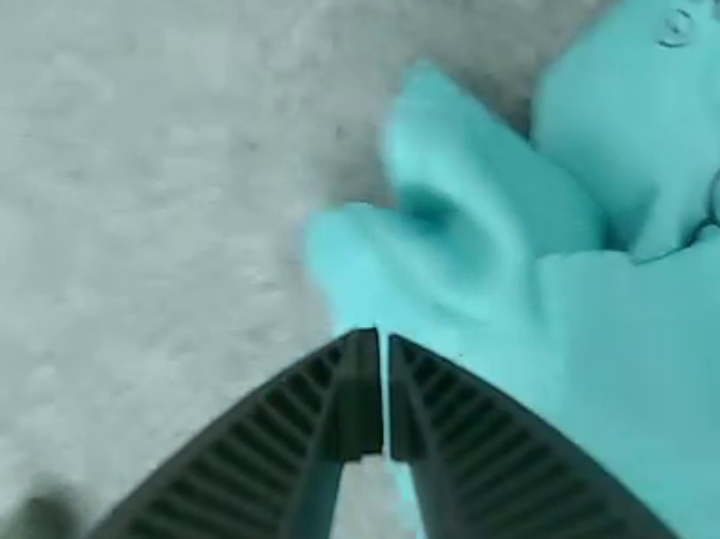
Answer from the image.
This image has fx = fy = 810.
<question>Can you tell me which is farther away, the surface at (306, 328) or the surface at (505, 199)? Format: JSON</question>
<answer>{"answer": "surface at (306, 328)"}</answer>
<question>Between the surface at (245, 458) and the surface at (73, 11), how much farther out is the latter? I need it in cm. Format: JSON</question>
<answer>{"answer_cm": 21.3}</answer>
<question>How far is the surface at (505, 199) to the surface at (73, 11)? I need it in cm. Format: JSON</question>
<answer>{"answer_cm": 19.0}</answer>
